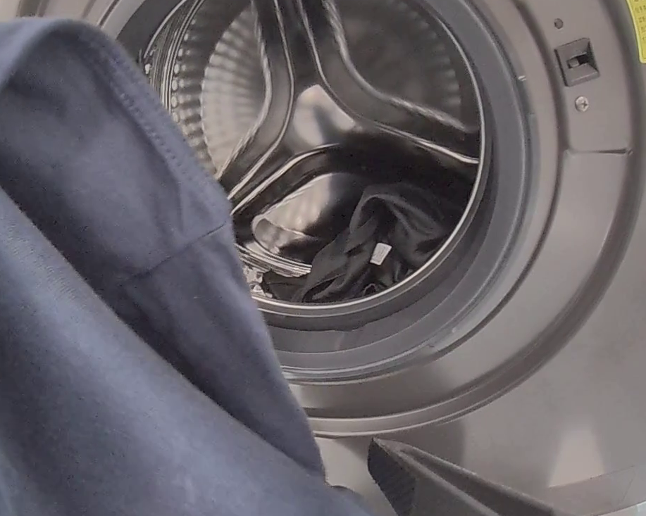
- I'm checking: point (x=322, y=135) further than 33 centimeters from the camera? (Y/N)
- Y
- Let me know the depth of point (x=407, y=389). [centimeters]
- Somewhere near 29.2 centimeters.
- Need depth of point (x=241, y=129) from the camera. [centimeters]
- Depth: 50.8 centimeters.
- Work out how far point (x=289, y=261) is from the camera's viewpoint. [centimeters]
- Its depth is about 62.0 centimeters.
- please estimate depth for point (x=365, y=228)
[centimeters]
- 35.9 centimeters from the camera.
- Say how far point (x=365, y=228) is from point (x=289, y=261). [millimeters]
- Roughly 280 millimeters in a straight line.
